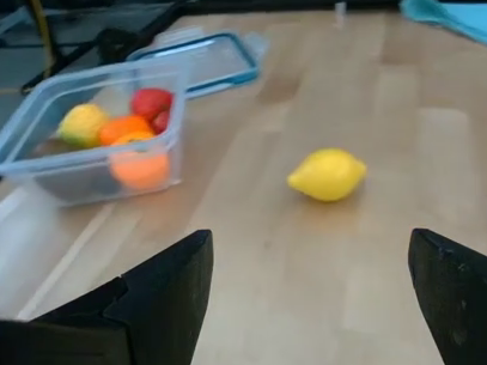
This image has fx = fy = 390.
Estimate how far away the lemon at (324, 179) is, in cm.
31.7
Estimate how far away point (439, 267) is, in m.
0.09
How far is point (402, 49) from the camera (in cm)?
51.8
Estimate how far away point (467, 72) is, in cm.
45.5
